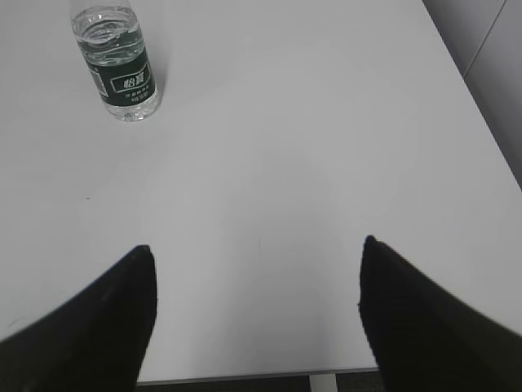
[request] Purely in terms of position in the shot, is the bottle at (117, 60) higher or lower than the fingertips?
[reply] higher
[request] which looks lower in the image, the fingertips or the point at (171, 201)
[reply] the fingertips
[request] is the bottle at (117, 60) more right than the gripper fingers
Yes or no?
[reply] no
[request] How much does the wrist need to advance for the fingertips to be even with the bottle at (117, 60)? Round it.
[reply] 30 centimetres
